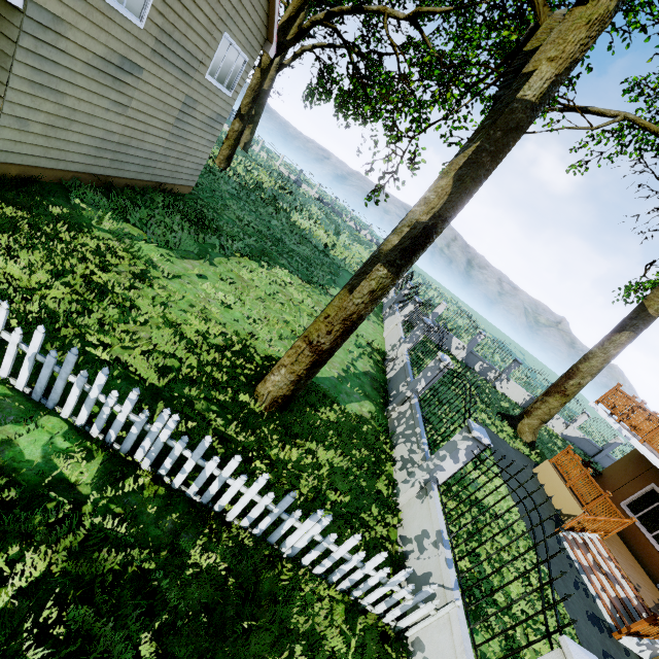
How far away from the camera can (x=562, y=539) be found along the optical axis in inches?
420

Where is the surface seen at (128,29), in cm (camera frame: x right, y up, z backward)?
(-452, 674, -740)

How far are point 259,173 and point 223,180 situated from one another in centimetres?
1198

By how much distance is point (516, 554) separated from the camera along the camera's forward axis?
8352 millimetres

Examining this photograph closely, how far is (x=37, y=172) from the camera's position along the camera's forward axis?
25.3 ft

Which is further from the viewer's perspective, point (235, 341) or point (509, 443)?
point (509, 443)

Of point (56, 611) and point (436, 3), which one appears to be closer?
point (56, 611)

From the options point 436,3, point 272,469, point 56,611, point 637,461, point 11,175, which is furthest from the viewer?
point 436,3

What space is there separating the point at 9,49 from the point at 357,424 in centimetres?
1001

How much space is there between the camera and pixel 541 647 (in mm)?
6348

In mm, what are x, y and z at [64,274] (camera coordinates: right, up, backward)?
(-4812, 1000, -5980)

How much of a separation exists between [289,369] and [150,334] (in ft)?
8.84

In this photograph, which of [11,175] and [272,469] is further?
[11,175]

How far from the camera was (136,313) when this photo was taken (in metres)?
6.11

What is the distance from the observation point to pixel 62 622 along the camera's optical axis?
300 centimetres

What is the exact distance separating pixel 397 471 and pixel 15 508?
648 centimetres

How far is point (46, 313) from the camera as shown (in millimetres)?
5125

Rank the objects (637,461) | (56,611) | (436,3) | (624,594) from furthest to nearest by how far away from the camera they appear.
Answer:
(436,3) → (637,461) → (624,594) → (56,611)

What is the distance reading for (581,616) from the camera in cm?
804

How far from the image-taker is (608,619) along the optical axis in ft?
28.1

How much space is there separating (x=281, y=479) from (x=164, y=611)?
2216 mm

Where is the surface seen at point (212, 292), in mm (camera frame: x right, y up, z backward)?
(-3054, 955, -8609)

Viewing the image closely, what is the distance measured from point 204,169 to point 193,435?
18861 mm
